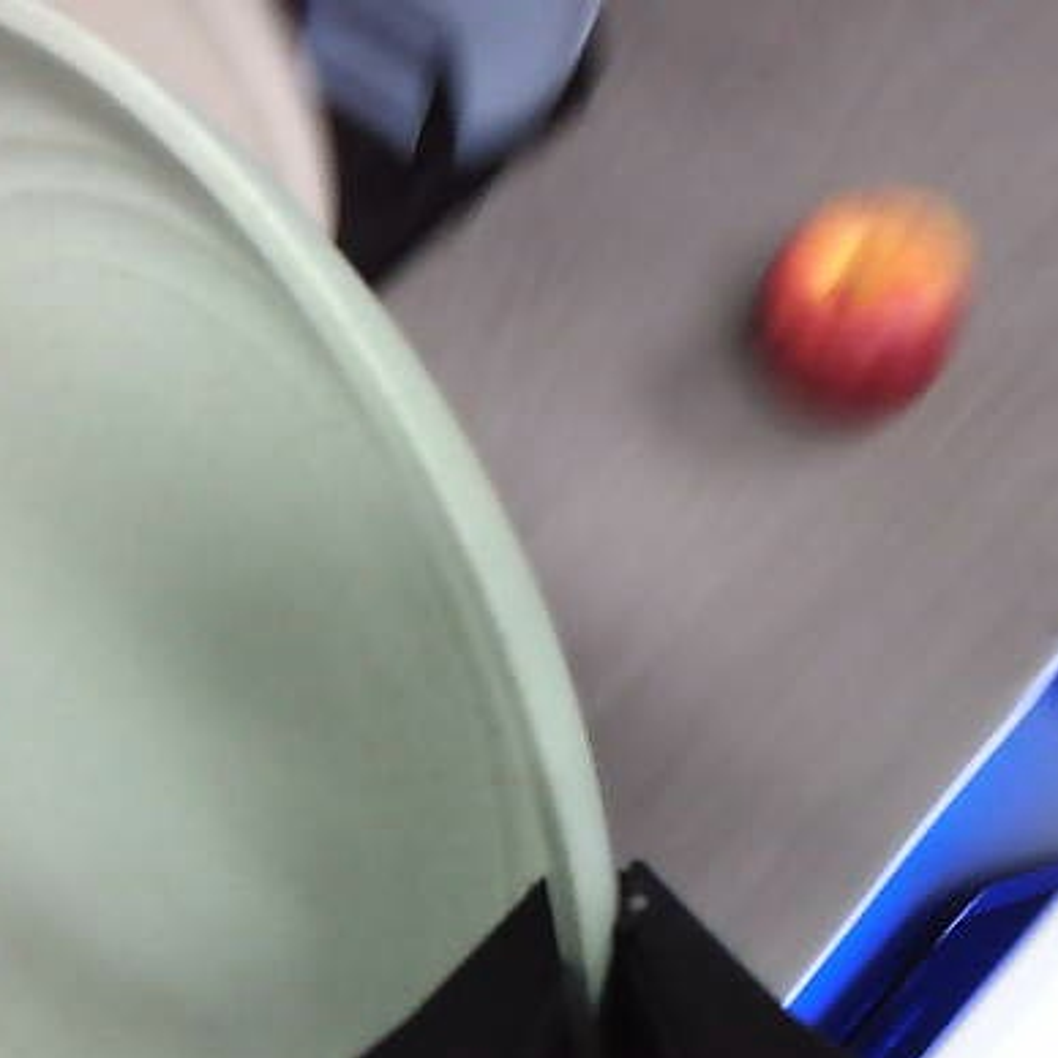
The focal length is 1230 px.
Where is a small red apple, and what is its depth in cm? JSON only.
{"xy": [865, 287], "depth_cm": 44.5}
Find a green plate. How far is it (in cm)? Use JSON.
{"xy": [145, 715], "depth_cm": 16.9}
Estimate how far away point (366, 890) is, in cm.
15.9
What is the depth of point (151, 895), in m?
0.178
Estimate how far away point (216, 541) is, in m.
0.153
